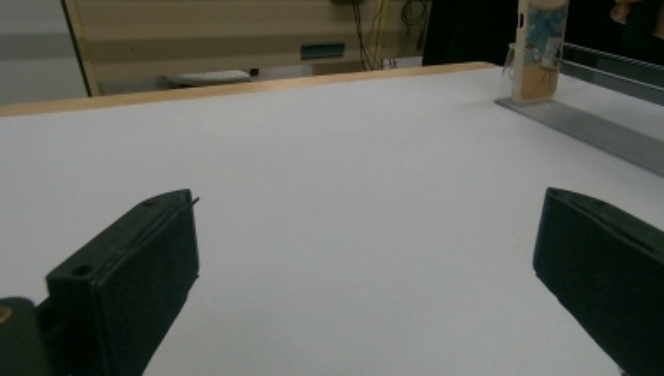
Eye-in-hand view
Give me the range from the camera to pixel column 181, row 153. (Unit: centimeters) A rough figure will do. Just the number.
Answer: 31
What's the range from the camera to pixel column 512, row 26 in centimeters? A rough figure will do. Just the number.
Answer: 130
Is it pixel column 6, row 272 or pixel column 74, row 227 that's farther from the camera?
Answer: pixel column 74, row 227
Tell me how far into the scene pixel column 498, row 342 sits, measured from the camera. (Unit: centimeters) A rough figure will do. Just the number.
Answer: 18
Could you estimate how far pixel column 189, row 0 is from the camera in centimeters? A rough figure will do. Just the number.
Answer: 127
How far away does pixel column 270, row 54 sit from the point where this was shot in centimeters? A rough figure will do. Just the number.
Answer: 152
